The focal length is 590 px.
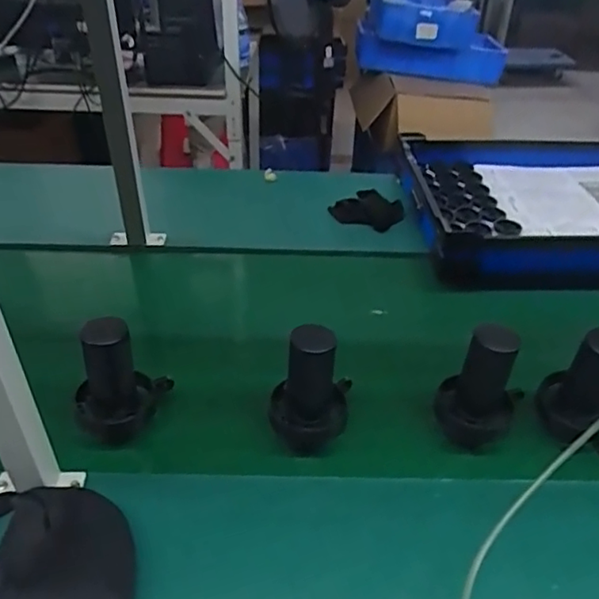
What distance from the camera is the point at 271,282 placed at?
1.58 meters

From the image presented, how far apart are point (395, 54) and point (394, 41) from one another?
97 millimetres

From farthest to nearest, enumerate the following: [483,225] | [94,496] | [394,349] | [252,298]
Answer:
[252,298] → [483,225] → [394,349] → [94,496]

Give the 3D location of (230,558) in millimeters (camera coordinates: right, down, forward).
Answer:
(-74, 281, 636)

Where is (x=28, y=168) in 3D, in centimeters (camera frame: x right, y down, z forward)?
(-65.7, -31.7, 141.8)

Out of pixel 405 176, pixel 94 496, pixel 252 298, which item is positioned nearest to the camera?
pixel 94 496

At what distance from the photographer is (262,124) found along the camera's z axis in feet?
8.95

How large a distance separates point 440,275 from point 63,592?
80.9cm

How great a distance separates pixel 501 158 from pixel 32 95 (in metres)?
1.41

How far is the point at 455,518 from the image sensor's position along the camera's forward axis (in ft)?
2.17

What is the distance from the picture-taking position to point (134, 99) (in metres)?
1.81

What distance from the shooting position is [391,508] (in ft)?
2.22

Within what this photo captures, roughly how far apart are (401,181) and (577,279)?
18.04 inches

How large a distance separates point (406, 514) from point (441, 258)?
52.2 cm

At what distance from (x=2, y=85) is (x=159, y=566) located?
5.565 ft

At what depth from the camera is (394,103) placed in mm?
2456

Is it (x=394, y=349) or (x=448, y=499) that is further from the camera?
(x=394, y=349)

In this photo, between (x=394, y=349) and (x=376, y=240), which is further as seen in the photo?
(x=376, y=240)

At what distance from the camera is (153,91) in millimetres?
1771

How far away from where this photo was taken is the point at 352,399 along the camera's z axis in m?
0.84

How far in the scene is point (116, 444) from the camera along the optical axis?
0.74 metres

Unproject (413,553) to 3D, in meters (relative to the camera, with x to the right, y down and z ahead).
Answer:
(0.125, 0.278, 0.642)

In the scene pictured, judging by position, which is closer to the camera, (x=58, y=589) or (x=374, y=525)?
(x=58, y=589)
